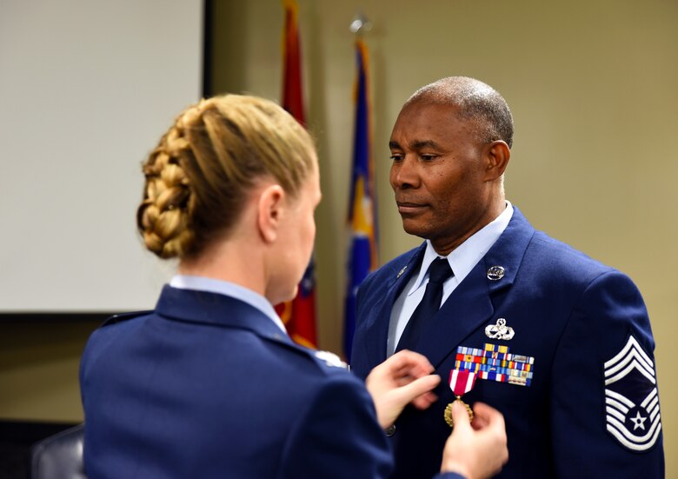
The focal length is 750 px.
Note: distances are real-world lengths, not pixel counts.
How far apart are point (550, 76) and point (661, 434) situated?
2934 millimetres

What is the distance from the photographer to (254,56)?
451cm

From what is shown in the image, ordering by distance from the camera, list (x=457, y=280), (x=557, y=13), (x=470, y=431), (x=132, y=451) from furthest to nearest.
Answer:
(x=557, y=13)
(x=457, y=280)
(x=470, y=431)
(x=132, y=451)

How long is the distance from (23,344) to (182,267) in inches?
153

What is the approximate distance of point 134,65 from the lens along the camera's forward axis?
416 centimetres

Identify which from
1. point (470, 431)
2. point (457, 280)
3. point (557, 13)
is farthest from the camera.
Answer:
point (557, 13)

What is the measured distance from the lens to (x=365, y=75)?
417 centimetres

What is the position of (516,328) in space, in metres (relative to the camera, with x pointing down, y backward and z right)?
(0.17, -1.47, 0.35)

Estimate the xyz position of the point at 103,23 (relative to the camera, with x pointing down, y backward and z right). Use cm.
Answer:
(-120, -415, -131)

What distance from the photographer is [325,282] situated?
4.46m

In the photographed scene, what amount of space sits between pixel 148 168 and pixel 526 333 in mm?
802

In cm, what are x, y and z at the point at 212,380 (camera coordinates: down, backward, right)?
(17, -92, -15)

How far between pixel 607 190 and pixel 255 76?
2.13 meters

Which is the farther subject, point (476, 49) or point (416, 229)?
point (476, 49)

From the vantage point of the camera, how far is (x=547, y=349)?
4.66 ft

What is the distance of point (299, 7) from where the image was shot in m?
4.45

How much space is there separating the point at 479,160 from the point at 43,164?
310 centimetres

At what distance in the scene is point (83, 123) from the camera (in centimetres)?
413

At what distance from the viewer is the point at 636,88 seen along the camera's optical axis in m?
3.94

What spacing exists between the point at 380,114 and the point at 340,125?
0.84 ft

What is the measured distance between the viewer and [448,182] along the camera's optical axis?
1675mm

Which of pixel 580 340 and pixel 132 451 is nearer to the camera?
pixel 132 451

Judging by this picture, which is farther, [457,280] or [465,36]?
[465,36]
